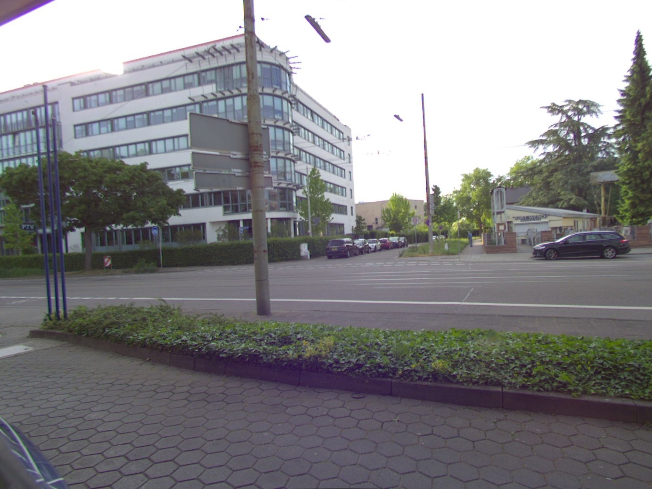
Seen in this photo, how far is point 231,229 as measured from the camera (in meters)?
38.4

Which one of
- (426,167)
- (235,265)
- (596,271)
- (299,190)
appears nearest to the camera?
(596,271)

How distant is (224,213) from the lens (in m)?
42.6

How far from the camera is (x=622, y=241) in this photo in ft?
70.1

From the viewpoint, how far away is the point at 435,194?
38.9 metres

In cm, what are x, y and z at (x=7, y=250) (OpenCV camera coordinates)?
(-3275, 58, 4339)

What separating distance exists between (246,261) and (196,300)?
18863mm

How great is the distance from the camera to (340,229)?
66.8m

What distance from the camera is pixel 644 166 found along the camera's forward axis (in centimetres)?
3704

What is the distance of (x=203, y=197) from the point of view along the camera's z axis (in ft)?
158

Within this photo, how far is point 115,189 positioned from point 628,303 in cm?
3777

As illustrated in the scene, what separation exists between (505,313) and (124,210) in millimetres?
30307

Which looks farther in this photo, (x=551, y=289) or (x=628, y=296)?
(x=551, y=289)

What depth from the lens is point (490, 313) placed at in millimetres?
8675

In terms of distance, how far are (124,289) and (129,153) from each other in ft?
107

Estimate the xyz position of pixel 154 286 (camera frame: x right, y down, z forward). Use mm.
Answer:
(-8334, 1981, 20188)

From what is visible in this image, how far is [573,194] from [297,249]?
52.1 meters

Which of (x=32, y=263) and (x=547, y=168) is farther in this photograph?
(x=547, y=168)

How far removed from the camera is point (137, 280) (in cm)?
2531

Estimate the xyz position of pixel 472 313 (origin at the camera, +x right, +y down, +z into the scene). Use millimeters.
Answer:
(3011, 1392, 8250)

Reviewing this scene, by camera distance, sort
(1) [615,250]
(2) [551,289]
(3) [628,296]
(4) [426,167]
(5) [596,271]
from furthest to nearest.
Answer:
(4) [426,167] > (1) [615,250] > (5) [596,271] > (2) [551,289] > (3) [628,296]

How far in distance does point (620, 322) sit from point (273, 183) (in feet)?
25.1

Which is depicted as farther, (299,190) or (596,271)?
(299,190)
